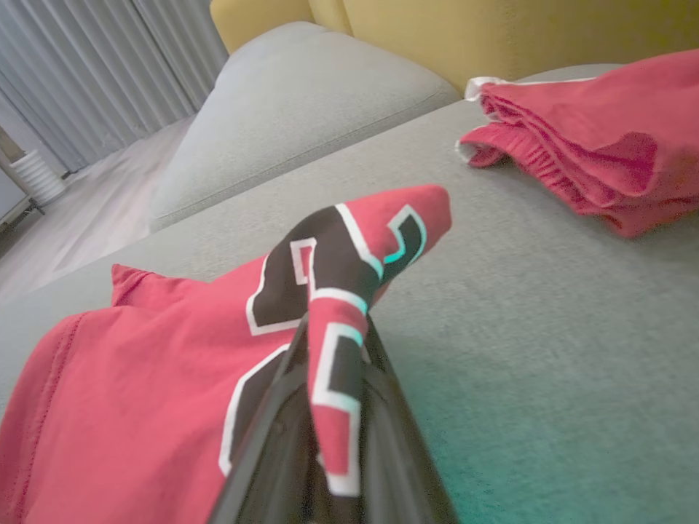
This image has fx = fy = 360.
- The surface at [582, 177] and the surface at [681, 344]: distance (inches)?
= 3.2
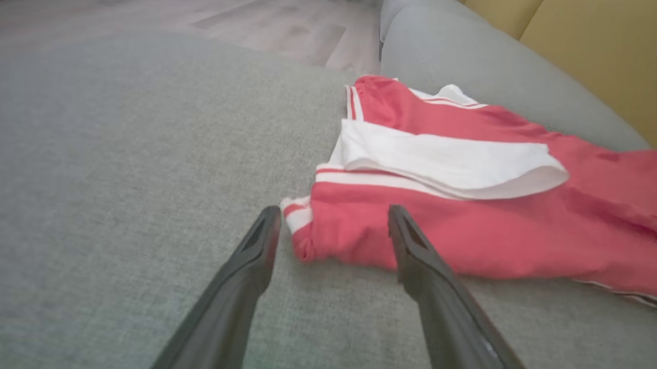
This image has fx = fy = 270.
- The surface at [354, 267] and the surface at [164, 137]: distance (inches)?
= 5.2
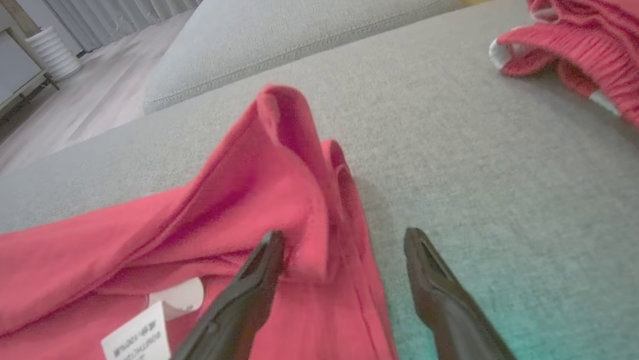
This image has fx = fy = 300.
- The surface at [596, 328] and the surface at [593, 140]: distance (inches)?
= 3.4
